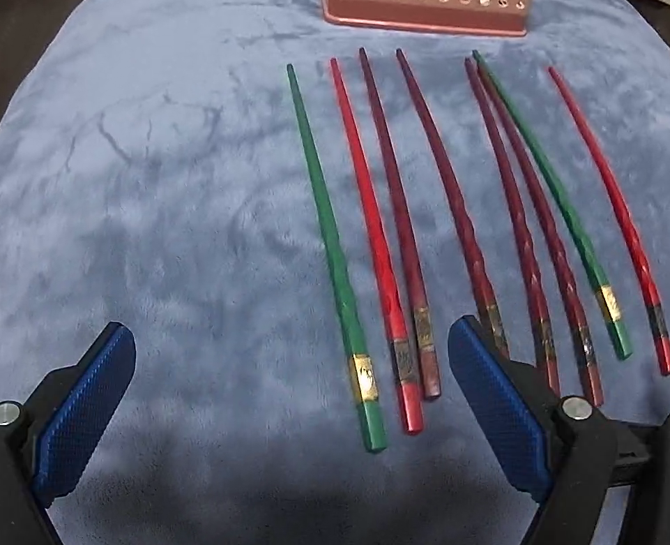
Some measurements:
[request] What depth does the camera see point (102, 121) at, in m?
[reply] 0.231 meters
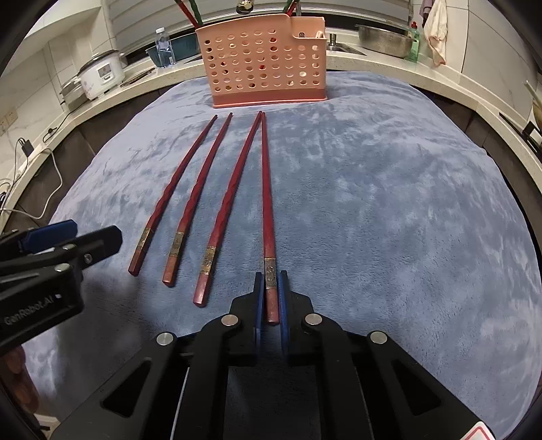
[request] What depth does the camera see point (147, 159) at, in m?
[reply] 0.220 meters
